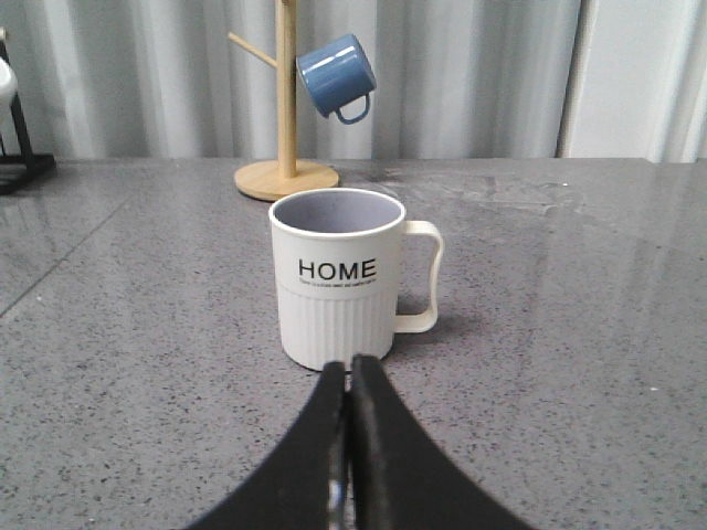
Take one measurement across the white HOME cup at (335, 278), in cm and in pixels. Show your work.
Real size ≈ 10.1 cm
Edge pixels: (278, 284), (437, 269)
Apparent size = √((437 − 278)² + (284 − 269)²) = 160 px
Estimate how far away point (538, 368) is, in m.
0.35
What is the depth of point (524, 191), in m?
0.65
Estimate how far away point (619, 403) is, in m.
0.32
